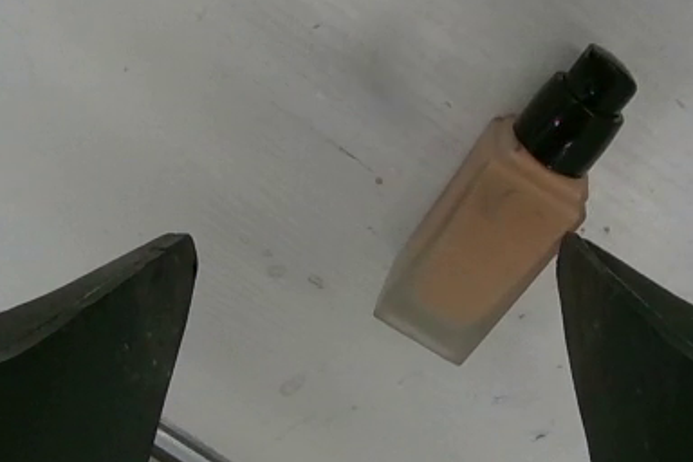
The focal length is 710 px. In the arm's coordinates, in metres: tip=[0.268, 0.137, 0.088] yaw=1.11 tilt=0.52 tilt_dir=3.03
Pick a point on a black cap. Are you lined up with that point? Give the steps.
Black cap: at (571, 121)
Spot straight below the gripper: (431, 131)
Offset right in the image: about 0.039 m
Offset up in the image: about 0.015 m
Image right, in the arm's axes = (cos(yaw), sin(yaw)) = (cos(1.11), sin(1.11)) = (0.445, 0.896)
Image up, in the arm's axes = (-sin(yaw), cos(yaw)) = (-0.896, 0.445)
Move = offset right * image right + offset up * image up = 0.039 * (0.445, 0.896) + 0.015 * (-0.896, 0.445) = (0.004, 0.042) m
New position = tip + move = (0.268, 0.137) + (0.004, 0.042) = (0.272, 0.179) m
Distance to move = sqrt(0.004^2 + 0.042^2) = 0.042 m
Lined up (within 0.02 m)? 0.042 >= 0.02, so no
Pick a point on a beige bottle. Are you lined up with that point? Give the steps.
Beige bottle: at (495, 230)
Spot straight below the gripper: (431, 131)
Offset right in the image: about 0.022 m
Offset up in the image: about -0.016 m
Image right, in the arm's axes = (cos(yaw), sin(yaw)) = (cos(1.11), sin(1.11)) = (0.445, 0.896)
Image up, in the arm's axes = (-sin(yaw), cos(yaw)) = (-0.896, 0.445)
Move = offset right * image right + offset up * image up = 0.022 * (0.445, 0.896) + (-0.016) * (-0.896, 0.445) = (0.024, 0.013) m
New position = tip + move = (0.268, 0.137) + (0.024, 0.013) = (0.292, 0.150) m
Distance to move = sqrt(0.024^2 + 0.013^2) = 0.027 m
Lined up (within 0.02 m)? 0.027 >= 0.02, so no
